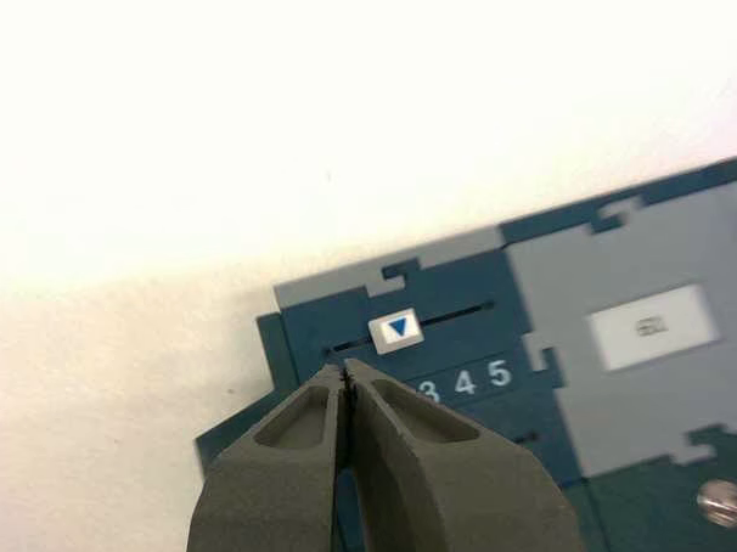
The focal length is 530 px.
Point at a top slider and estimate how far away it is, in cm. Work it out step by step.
Position in the image: (397, 330)
Edges: (372, 339), (419, 323)
Size in pixels = √((419 − 372)² + (339 − 323)²) = 50 px
Real size ≈ 2.1 cm
Distance from the camera = focal length × real size ÷ size in pixels = 530 × 2.1 ÷ 50 = 22.3 cm
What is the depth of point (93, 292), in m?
0.313
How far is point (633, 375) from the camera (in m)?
0.217
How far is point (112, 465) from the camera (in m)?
0.299
